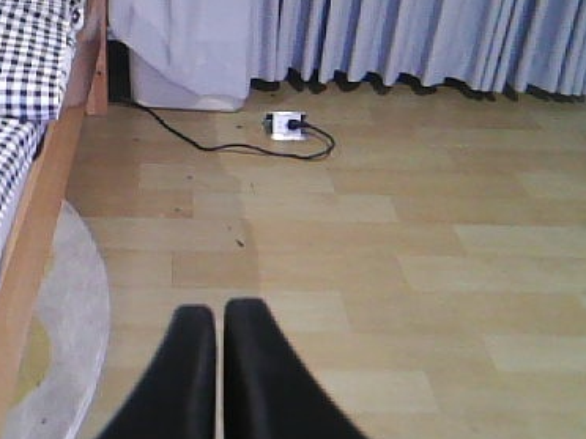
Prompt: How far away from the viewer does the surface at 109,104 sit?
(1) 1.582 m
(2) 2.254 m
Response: (2)

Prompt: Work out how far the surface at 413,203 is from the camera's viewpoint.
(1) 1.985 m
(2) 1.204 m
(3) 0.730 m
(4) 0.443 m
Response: (1)

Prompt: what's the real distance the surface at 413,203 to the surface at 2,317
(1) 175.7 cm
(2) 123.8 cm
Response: (2)

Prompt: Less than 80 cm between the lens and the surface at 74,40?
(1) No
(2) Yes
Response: (1)

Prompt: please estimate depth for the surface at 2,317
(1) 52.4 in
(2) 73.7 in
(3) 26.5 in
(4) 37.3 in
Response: (4)

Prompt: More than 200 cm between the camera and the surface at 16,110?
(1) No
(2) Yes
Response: (1)

